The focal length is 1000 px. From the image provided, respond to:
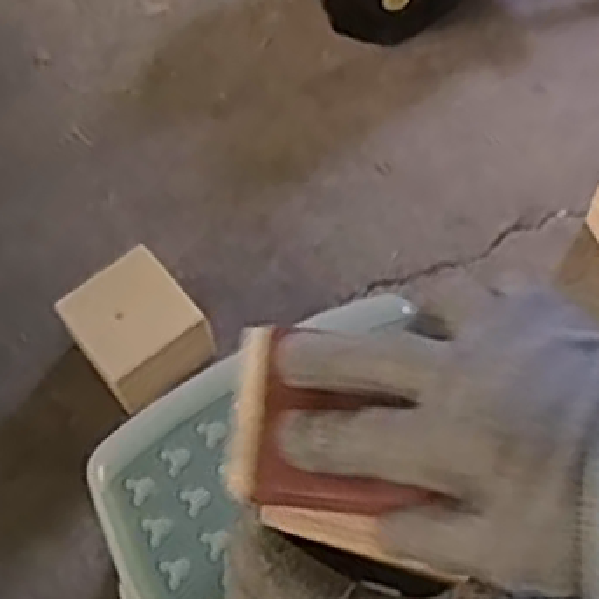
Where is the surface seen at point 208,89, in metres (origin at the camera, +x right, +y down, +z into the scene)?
(-0.096, -0.222, 1.049)

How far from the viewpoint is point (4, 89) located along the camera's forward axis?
1079mm

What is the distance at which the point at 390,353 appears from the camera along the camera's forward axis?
1.271ft

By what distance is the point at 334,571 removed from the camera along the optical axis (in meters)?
0.438

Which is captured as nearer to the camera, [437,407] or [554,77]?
[437,407]

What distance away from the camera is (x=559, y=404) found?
1.150 ft

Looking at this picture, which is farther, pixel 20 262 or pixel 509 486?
pixel 20 262

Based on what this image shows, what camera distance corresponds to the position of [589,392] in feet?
1.158

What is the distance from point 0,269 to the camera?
0.963 metres

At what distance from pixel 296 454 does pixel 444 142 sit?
0.657 metres

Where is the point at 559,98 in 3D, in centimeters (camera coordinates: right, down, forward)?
(26.8, -20.7, 101.8)

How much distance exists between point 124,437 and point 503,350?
26.5 centimetres

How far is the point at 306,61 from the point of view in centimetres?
105.1

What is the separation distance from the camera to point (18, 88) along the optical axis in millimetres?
1082

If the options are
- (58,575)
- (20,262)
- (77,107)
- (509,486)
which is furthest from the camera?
(77,107)

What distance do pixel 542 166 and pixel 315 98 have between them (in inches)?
9.47

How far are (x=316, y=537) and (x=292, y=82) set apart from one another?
2.240 ft

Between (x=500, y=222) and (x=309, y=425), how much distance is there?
0.602 metres

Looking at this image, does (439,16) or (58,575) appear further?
(439,16)

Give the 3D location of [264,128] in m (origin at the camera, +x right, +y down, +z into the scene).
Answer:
(-0.036, -0.175, 1.013)

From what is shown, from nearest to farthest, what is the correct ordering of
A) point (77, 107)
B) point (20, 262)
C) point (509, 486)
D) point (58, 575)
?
point (509, 486)
point (58, 575)
point (20, 262)
point (77, 107)

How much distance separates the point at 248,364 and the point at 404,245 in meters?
0.552

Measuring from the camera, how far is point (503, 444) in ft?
1.129
